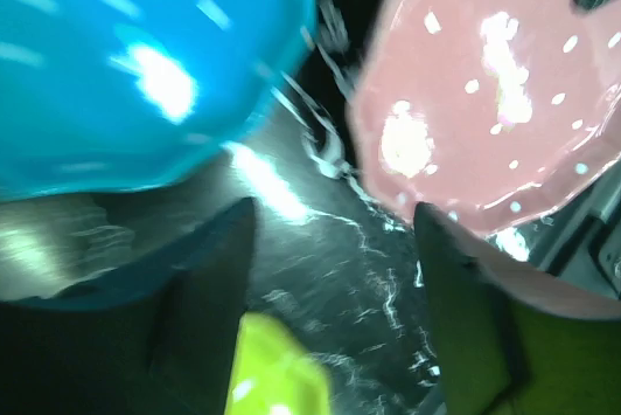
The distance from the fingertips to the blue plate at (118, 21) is one hundred twenty-four millimetres.
